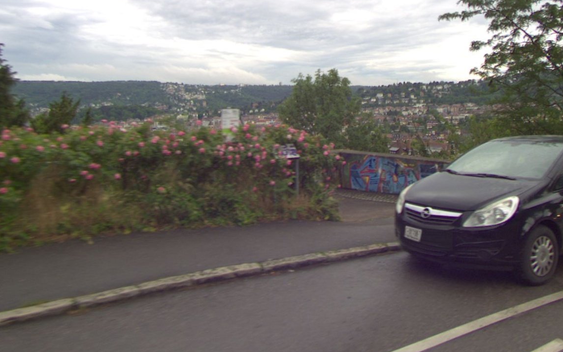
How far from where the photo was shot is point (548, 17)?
16.1 m

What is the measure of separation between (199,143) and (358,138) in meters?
19.9

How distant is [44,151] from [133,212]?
1300 mm

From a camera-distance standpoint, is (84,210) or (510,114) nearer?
(84,210)

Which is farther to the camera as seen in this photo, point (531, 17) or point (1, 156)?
point (531, 17)

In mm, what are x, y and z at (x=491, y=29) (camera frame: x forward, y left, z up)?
(17609, -7811, 5200)

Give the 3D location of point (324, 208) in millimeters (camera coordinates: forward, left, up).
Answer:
(8347, -738, -524)

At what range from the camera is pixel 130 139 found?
6.51 m

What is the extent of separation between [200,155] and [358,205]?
4883 mm

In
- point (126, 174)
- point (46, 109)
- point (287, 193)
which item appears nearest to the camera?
point (126, 174)

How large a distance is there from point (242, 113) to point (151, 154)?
64.8 inches

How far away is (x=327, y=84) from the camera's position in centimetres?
2870

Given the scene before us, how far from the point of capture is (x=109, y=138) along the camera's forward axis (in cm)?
656

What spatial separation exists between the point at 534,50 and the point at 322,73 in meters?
12.4

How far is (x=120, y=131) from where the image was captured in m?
6.77

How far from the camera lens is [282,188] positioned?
25.0 ft

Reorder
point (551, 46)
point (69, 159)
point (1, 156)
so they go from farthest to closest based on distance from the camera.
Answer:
point (551, 46)
point (69, 159)
point (1, 156)

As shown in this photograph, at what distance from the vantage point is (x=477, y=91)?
18924mm

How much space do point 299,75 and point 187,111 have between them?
67.8 feet

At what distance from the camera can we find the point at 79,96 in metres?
20.5

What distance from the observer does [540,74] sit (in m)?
17.1

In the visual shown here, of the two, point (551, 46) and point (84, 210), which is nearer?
point (84, 210)

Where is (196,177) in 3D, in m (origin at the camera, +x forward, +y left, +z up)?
(7.51, 1.29, -0.01)
